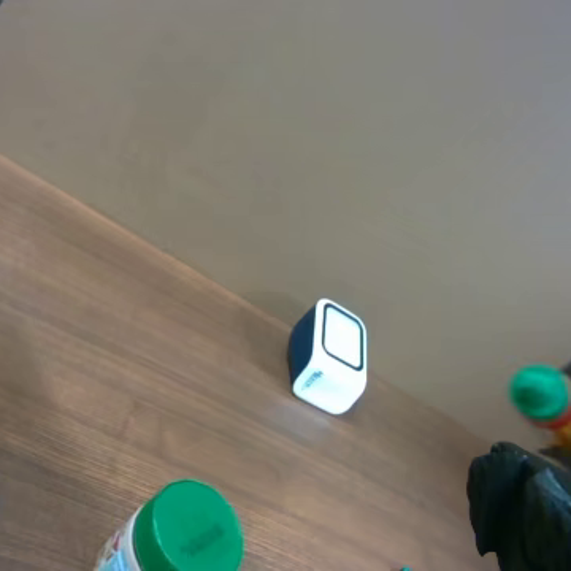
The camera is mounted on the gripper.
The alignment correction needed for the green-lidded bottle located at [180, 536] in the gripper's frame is 2.4 centimeters to the left and 11.4 centimeters down.
